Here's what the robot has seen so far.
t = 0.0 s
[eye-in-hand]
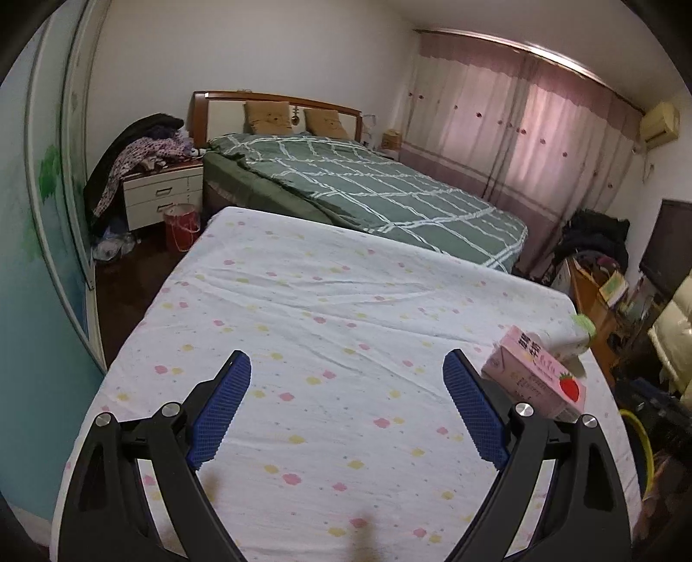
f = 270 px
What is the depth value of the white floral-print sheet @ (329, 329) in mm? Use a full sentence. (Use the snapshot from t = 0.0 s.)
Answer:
The distance from the camera to the white floral-print sheet @ (329, 329) is 238mm.
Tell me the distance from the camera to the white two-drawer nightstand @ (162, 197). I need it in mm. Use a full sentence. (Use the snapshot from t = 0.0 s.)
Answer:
The depth of the white two-drawer nightstand @ (162, 197) is 1389mm.
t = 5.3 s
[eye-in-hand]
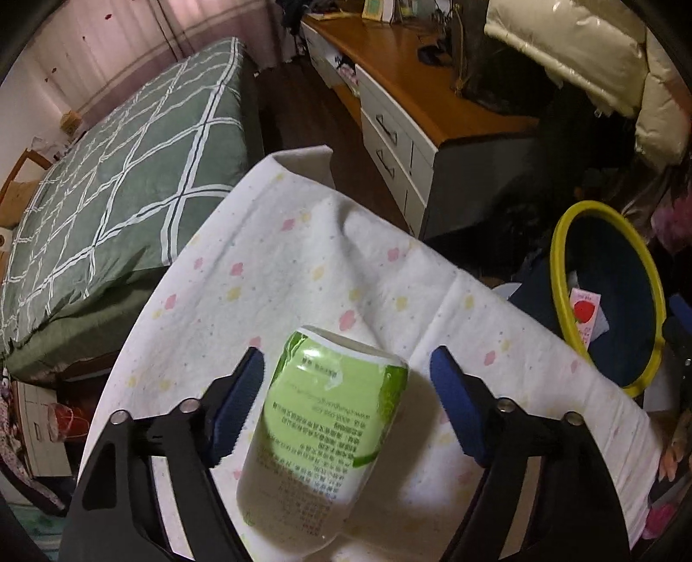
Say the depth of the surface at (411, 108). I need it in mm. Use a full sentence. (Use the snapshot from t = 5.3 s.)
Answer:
Looking through the camera, the surface at (411, 108) is about 487mm away.
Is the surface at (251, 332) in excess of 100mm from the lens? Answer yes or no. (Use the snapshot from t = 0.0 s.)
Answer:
Yes.
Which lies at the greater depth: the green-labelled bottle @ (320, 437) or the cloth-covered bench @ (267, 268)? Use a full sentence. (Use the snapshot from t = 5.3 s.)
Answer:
Between the green-labelled bottle @ (320, 437) and the cloth-covered bench @ (267, 268), the greater distance from the camera belongs to the cloth-covered bench.
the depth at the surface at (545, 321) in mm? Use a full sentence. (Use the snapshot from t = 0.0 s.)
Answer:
Along the camera's viewing axis, the surface at (545, 321) is 320mm out.
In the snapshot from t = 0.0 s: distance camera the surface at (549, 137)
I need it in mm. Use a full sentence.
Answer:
The surface at (549, 137) is at a depth of 1837mm.
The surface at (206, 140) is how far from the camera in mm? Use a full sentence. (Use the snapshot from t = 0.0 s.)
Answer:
The depth of the surface at (206, 140) is 1661mm.
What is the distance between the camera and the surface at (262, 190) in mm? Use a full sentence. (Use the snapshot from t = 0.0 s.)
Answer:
From the look of it, the surface at (262, 190) is 1195mm from the camera.
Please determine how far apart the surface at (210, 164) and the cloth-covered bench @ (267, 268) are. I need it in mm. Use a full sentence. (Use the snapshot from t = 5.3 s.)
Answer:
The real-world distance between the surface at (210, 164) and the cloth-covered bench @ (267, 268) is approximately 501mm.
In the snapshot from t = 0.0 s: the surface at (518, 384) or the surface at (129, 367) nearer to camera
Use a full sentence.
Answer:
Between the surface at (518, 384) and the surface at (129, 367), the one closer to the camera is the surface at (129, 367).
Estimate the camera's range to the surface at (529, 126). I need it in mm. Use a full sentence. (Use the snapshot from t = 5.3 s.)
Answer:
The camera sees the surface at (529, 126) at a depth of 420mm.
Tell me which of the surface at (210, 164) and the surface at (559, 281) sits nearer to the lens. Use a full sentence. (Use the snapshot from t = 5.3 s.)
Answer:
Of the surface at (210, 164) and the surface at (559, 281), the camera is closer to the surface at (559, 281).
